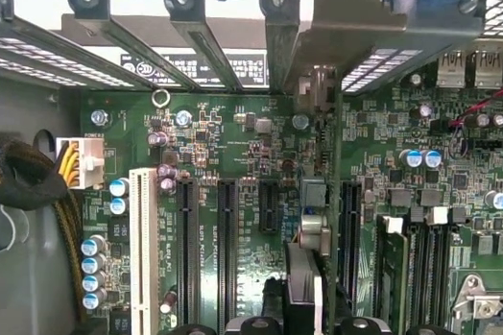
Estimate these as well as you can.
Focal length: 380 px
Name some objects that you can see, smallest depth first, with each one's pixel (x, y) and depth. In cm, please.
1. white power connector: [90, 160]; 17.3 cm
2. blue and silver capacitor: [410, 157]; 18.4 cm
3. blue and silver capacitor: [118, 187]; 18.5 cm
4. blue and silver capacitor: [117, 205]; 18.5 cm
5. blue and silver capacitor: [432, 158]; 18.6 cm
6. blue and silver capacitor: [89, 265]; 18.6 cm
7. blue and silver capacitor: [93, 245]; 18.6 cm
8. blue and silver capacitor: [90, 282]; 18.6 cm
9. blue and silver capacitor: [92, 300]; 18.7 cm
10. black expansion slot: [349, 221]; 18.9 cm
11. black expansion slot: [268, 190]; 19.0 cm
12. black expansion slot: [227, 211]; 19.2 cm
13. black expansion slot: [188, 282]; 19.4 cm

